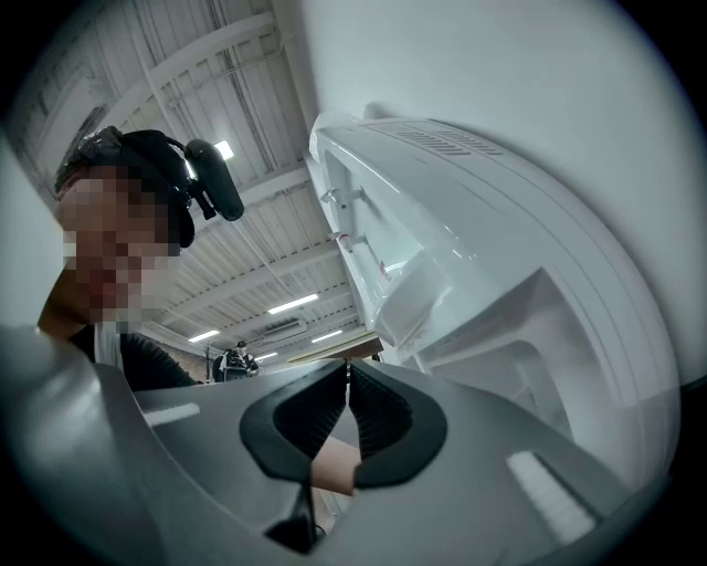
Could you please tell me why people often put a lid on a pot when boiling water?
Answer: A lid keeps the heat in, so the water boils sooner.
Depth-wise, the spot near (474, 265) or pixel (295, 139): which comes first? Format: JSON
Answer: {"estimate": "spot near (474, 265)"}
Depth reading at pixel (486, 245), in centimetres? Format: JSON
Answer: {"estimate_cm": 7.6}
Depth comparison between pixel (421, 224) and pixel (507, 289): which is farther? Format: JSON
Answer: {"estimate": "pixel (421, 224)"}
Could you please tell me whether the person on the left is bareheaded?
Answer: No, they're wearing headgear.
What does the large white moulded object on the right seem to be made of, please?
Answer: Glossy white plastic
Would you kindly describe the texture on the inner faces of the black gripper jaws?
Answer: The inner faces have a row of fine ridges.
